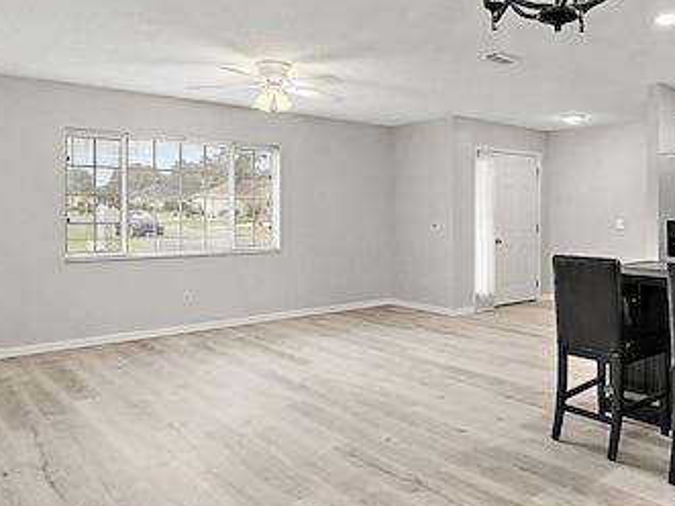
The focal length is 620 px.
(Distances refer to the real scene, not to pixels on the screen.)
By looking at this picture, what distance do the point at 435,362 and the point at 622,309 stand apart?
2.35 metres

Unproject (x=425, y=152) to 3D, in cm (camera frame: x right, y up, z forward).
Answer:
(117, 133, 807)

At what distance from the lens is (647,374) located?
3.62 metres

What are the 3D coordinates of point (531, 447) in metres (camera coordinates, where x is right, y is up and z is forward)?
(1.07, -1.06, 3.34)

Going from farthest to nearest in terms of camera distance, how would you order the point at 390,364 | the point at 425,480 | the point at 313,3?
the point at 390,364 > the point at 313,3 > the point at 425,480

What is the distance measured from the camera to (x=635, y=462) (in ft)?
10.0

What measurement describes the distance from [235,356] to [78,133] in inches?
106

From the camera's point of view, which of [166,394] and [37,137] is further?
[37,137]

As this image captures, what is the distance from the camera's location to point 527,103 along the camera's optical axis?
21.6 ft

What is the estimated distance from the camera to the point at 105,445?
3.83m

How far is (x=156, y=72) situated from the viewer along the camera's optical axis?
18.8ft

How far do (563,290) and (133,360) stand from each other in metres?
4.02

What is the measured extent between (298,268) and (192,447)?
4324 millimetres

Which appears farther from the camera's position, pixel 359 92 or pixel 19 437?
pixel 359 92

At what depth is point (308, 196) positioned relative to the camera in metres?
7.92

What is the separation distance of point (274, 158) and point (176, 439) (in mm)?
4515

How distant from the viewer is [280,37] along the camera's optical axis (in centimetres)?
445

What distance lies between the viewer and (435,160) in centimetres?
790

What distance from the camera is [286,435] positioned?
3.78 meters

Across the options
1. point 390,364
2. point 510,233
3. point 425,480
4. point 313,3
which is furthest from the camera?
point 510,233

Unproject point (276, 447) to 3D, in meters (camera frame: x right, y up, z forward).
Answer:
(-0.31, -1.06, 3.60)

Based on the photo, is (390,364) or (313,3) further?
(390,364)

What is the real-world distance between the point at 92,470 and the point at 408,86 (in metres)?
4.10
